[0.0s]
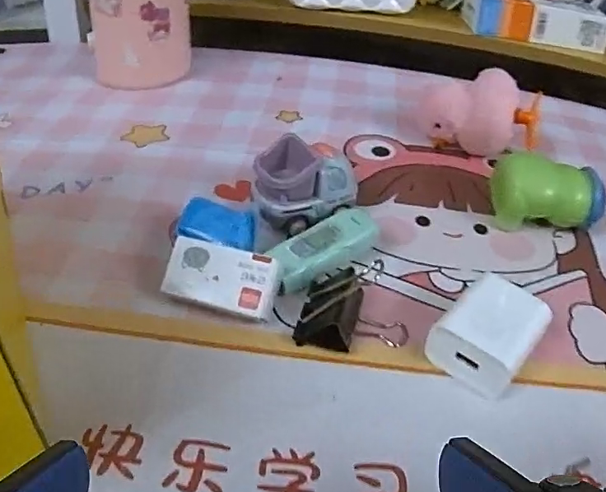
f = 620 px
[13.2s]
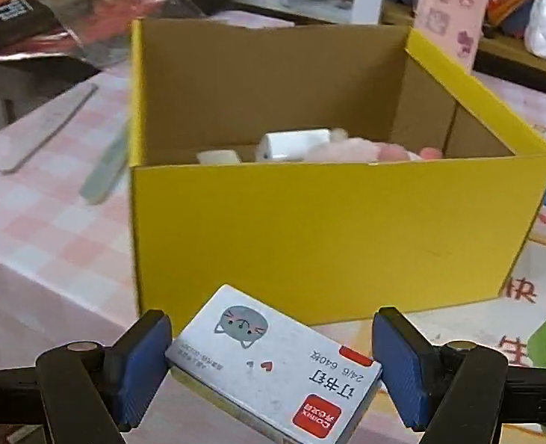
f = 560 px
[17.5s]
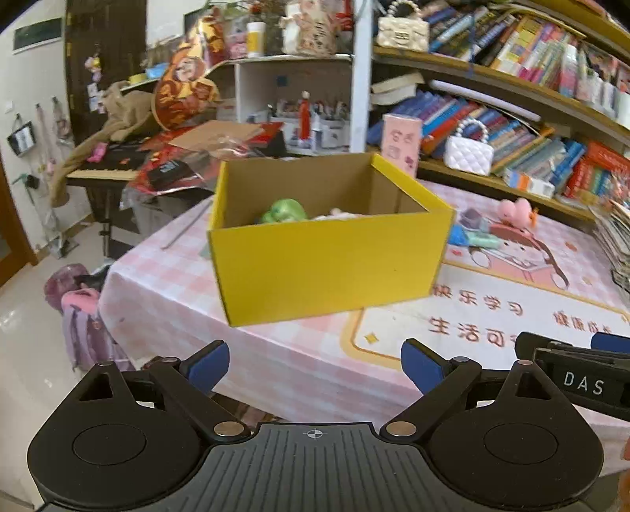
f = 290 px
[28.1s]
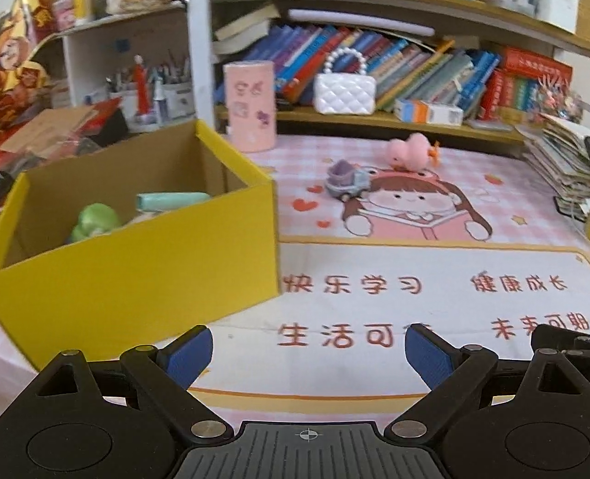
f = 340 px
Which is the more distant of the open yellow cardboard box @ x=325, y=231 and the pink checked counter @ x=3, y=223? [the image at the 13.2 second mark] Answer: the pink checked counter
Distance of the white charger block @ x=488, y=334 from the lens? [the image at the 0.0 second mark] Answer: 27.1 cm
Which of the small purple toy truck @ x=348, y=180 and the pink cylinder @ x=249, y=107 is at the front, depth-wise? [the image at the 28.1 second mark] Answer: the small purple toy truck
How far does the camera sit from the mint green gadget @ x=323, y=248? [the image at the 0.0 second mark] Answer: 32.2 cm
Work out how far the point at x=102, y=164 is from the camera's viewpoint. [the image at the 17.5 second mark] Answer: 82.3 cm
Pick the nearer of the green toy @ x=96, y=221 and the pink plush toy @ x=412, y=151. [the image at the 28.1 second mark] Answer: the green toy
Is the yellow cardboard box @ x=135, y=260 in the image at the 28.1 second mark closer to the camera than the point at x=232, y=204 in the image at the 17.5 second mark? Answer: yes
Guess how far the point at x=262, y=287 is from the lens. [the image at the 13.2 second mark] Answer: 30.4 cm
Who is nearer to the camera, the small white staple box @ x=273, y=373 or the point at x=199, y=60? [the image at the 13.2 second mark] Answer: the small white staple box @ x=273, y=373
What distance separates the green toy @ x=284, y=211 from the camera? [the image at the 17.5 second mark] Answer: 38.1 cm
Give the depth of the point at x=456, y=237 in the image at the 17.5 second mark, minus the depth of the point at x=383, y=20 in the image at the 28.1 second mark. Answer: -14.9 cm
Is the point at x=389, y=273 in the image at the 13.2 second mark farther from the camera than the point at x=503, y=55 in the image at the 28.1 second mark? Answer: no
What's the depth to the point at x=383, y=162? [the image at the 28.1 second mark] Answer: 58.0 cm
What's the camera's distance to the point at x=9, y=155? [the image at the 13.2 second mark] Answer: 44.2 cm
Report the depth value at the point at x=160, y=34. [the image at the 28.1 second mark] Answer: 84.2 cm
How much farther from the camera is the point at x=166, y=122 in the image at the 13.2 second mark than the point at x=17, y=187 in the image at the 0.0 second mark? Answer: 6.9 cm
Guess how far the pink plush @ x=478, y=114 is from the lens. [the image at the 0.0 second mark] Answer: 42.0 cm
